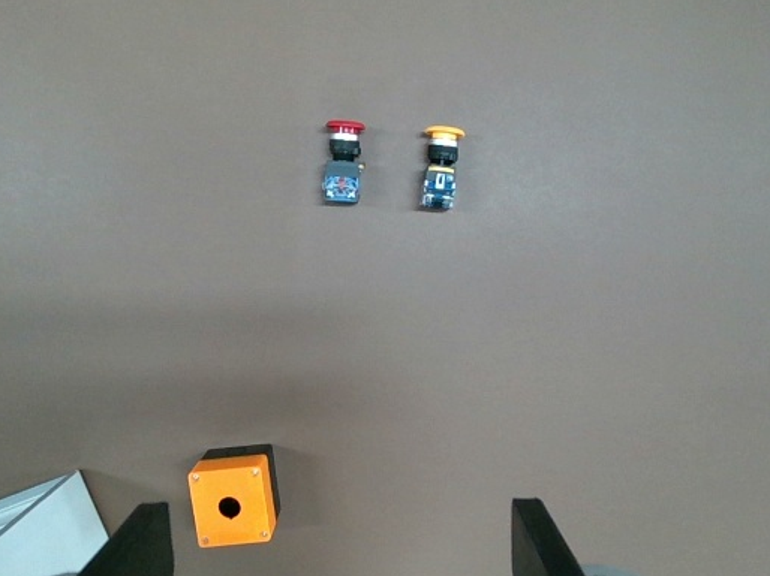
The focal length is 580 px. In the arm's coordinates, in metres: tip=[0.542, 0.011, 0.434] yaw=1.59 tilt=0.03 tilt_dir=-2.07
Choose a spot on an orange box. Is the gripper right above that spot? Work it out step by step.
Orange box: at (234, 495)
Going straight down, the gripper lands at: (377, 315)
Gap right in the image ≈ -0.140 m
Gap up in the image ≈ -0.167 m
Image right, in the arm's axes = (cos(yaw), sin(yaw)) = (cos(1.59), sin(1.59)) = (-0.019, 1.000)
Image up, in the arm's axes = (-sin(yaw), cos(yaw)) = (-1.000, -0.019)
Move = gap right × image right + gap up × image up = -0.140 × (-0.019, 1.000) + (-0.167) × (-1.000, -0.019) = (0.170, -0.137) m
Target = tip + move = (0.542, 0.011) + (0.170, -0.137) = (0.712, -0.126) m
Length of the move = √(0.170² + (-0.137)²) = 0.218 m
Lined up (within 0.02 m)? 0.218 ≥ 0.02, so no
